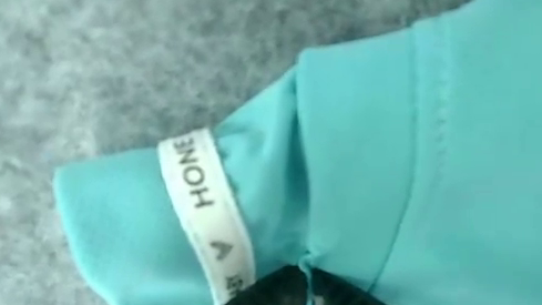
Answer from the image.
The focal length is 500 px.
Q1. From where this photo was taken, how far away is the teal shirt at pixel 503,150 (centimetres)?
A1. 9.9 centimetres

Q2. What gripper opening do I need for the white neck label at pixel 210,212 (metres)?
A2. 0.011 metres

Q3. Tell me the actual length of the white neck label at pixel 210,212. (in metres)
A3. 0.036 metres

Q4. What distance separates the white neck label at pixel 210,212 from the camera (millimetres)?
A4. 98 millimetres

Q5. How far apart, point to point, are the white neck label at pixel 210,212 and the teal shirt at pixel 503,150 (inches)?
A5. 2.3 inches

